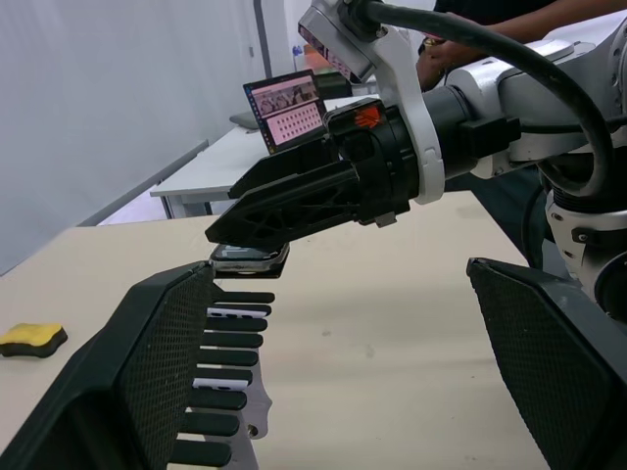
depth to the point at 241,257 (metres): 0.172
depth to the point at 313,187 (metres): 0.161
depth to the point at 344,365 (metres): 0.368
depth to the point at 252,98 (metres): 0.986
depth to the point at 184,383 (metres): 0.081
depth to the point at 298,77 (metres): 1.099
